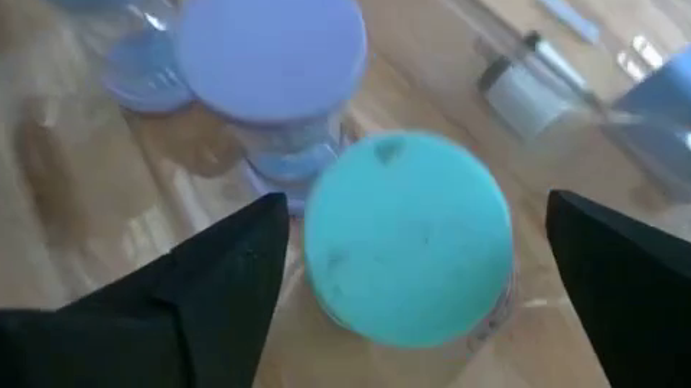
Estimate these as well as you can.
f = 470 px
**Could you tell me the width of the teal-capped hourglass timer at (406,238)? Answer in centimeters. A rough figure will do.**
I'd estimate 4 centimeters.

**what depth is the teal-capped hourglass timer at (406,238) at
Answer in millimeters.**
Approximately 93 millimeters.

